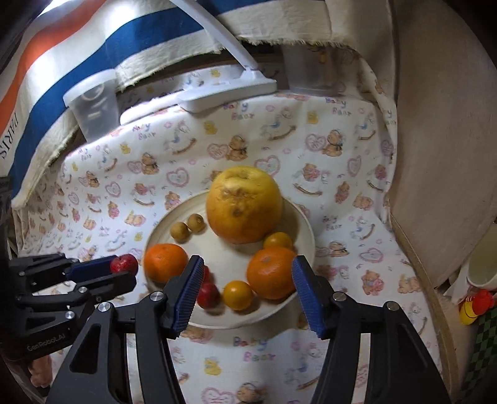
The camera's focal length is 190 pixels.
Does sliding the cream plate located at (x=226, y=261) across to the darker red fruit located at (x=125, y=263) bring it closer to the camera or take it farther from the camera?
Closer.
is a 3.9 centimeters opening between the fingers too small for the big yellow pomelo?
Yes.
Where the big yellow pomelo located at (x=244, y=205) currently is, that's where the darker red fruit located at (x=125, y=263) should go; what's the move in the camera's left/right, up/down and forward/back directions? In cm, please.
Right: 9.9 centimeters, up: 4.8 centimeters and forward: 4.9 centimeters.
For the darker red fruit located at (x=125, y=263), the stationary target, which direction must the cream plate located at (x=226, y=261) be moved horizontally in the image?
Left.
